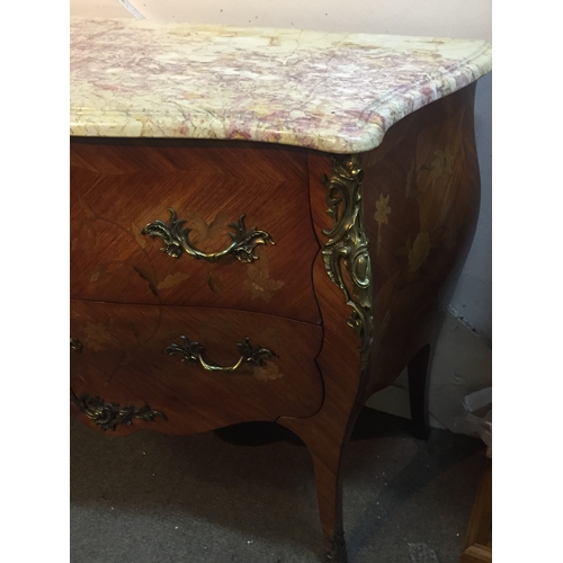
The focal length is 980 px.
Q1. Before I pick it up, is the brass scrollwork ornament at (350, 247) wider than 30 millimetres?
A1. yes

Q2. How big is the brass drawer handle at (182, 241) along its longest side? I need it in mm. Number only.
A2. 187

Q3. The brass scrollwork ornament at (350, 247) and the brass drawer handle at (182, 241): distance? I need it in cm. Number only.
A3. 24.9

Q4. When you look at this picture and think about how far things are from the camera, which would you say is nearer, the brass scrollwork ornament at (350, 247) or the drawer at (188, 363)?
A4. brass scrollwork ornament

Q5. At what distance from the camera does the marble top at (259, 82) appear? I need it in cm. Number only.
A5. 139.3

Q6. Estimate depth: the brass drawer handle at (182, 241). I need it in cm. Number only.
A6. 139.6

